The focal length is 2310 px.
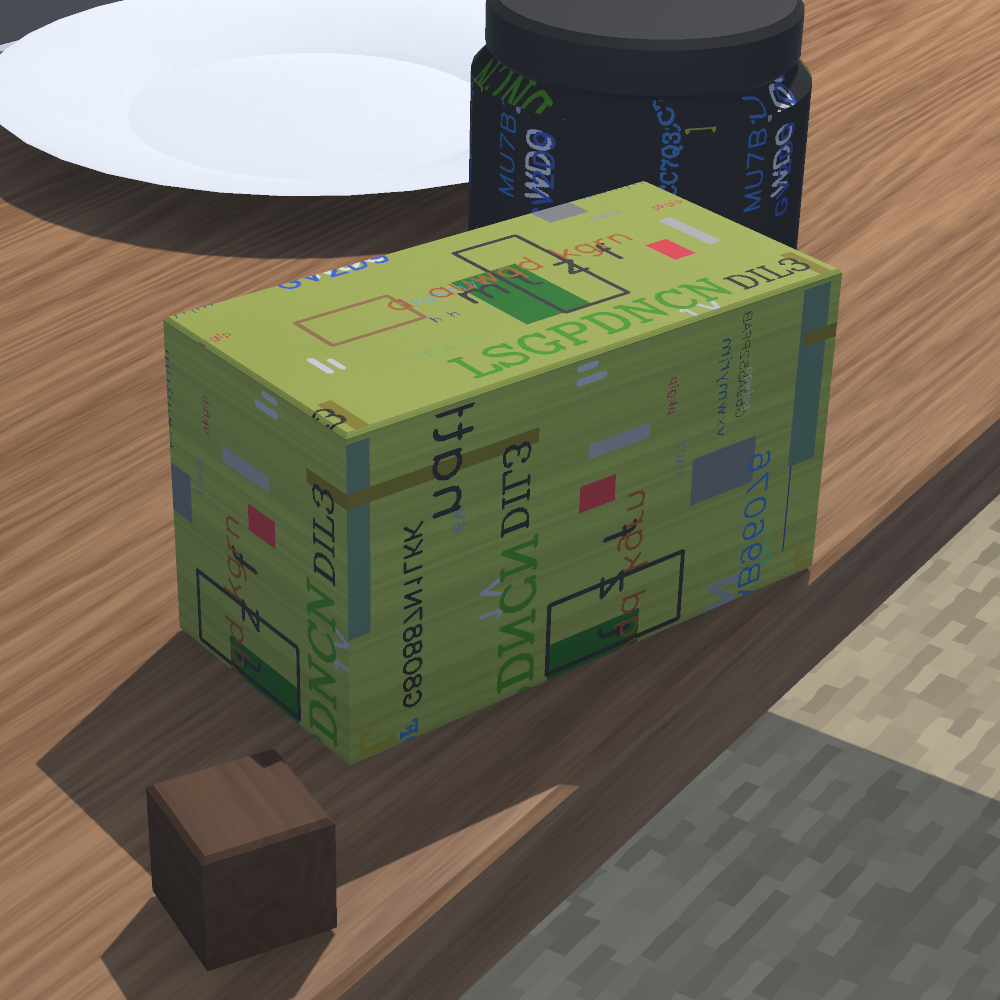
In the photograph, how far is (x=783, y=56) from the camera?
0.554 meters

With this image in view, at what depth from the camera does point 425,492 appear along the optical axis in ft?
1.431

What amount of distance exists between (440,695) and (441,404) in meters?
0.065

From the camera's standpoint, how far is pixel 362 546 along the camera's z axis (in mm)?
431

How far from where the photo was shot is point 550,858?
0.452m

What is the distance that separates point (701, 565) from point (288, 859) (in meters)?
0.137

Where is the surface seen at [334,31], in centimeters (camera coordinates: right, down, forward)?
(-6.0, -16.8, 83.0)

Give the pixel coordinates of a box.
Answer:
[494, 457]

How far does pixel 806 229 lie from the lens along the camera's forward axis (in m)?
0.700

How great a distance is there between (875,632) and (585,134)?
1.456 m

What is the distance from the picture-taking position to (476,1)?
839 millimetres

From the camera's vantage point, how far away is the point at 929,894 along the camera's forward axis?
1.653 meters

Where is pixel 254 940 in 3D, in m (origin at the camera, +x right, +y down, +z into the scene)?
(-0.043, 0.077, 0.402)

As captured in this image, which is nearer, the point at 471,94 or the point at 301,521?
the point at 301,521

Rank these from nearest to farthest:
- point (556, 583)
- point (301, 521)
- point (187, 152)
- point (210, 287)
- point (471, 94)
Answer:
point (301, 521) → point (556, 583) → point (471, 94) → point (210, 287) → point (187, 152)

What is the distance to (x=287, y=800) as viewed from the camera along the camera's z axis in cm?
40.3

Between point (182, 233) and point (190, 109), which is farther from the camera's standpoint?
point (190, 109)

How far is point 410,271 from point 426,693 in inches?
3.52
